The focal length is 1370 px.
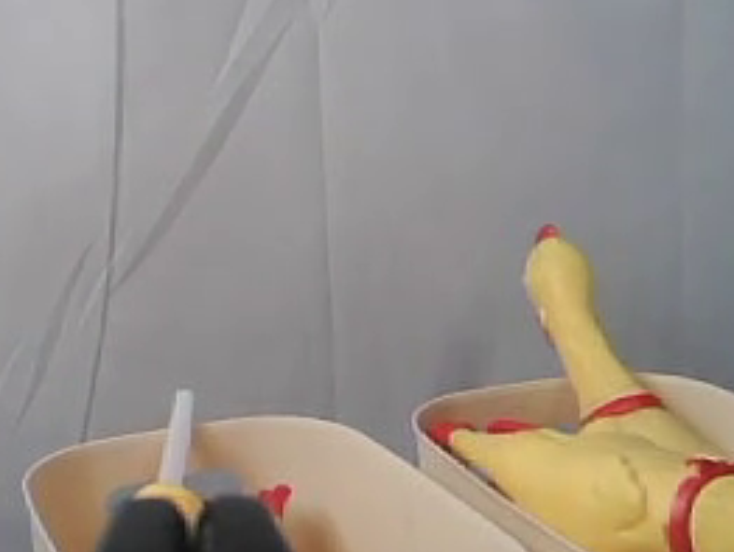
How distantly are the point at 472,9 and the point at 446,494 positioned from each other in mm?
342

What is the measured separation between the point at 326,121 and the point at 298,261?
0.089 metres

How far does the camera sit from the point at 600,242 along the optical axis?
928mm

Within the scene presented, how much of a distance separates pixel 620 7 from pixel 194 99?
27.6cm

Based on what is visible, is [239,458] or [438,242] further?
[438,242]

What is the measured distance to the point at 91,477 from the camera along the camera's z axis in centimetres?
68.9

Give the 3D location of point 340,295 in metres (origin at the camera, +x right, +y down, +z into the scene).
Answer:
(-0.017, 0.012, 0.875)

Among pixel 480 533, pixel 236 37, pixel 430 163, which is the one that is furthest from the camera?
pixel 430 163

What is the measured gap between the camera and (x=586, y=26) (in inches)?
34.75

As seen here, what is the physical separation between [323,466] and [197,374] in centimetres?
16.4

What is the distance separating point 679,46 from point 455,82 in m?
0.151

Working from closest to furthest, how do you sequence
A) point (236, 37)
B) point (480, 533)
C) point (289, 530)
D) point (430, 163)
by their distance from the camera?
point (480, 533)
point (289, 530)
point (236, 37)
point (430, 163)

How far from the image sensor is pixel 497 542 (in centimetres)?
59.0

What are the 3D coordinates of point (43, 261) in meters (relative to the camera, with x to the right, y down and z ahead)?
(-0.191, -0.008, 0.804)

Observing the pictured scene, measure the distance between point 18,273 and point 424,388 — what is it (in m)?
0.277

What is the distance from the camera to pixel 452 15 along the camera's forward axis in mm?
851

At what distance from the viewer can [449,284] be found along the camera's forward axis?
0.899 meters

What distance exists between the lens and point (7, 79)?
768 millimetres

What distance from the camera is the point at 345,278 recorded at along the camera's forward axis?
0.874 metres

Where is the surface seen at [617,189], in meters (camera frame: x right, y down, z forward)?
(0.160, -0.057, 0.921)

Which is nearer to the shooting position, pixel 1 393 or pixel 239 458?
pixel 239 458

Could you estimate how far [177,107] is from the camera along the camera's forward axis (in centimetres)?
80.6
